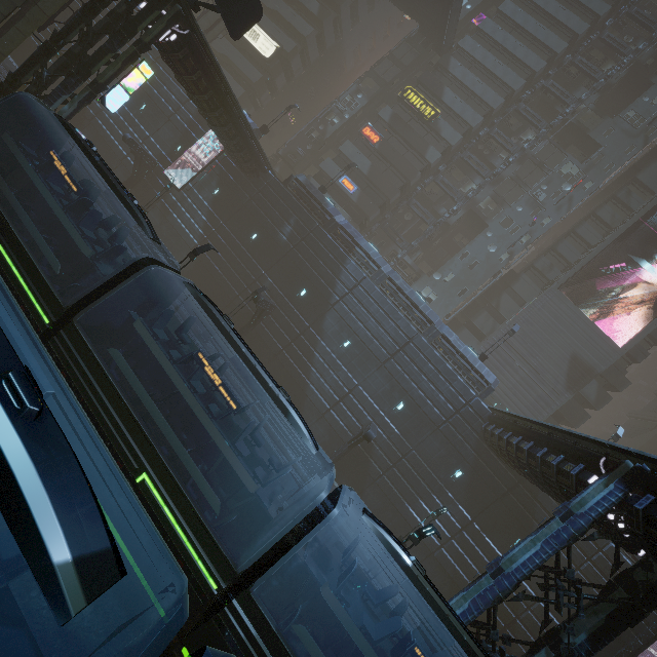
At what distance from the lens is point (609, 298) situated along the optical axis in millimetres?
50625

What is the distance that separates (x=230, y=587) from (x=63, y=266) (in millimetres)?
12109

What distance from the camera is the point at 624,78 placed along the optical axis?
38.7 m

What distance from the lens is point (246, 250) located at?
28.2 metres

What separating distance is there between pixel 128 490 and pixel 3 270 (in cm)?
753

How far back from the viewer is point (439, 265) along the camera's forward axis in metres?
42.2

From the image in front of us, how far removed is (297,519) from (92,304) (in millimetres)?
7953

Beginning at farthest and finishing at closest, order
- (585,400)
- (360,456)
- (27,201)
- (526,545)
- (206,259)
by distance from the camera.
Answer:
(585,400)
(206,259)
(360,456)
(27,201)
(526,545)

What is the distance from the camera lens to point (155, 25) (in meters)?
16.2

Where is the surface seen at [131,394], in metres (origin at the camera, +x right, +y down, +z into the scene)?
(-5.74, 1.93, 9.59)

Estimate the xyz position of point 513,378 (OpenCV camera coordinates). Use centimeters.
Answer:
(1897, 510, 3362)

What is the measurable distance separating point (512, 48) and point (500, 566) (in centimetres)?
4911

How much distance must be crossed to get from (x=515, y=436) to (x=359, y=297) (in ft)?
45.5

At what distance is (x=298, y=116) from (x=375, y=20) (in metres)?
16.9

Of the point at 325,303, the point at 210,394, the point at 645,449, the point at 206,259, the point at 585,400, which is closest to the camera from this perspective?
the point at 210,394

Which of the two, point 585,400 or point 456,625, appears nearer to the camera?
point 456,625

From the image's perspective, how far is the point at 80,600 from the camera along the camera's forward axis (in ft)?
7.90

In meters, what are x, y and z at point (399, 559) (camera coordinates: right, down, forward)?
(1.76, 5.71, 8.11)

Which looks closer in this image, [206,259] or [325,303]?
[325,303]

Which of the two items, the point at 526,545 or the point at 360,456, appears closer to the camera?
the point at 526,545

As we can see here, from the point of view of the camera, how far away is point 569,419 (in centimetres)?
3506

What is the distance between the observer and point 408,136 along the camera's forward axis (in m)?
37.2

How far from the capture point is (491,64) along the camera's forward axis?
121ft
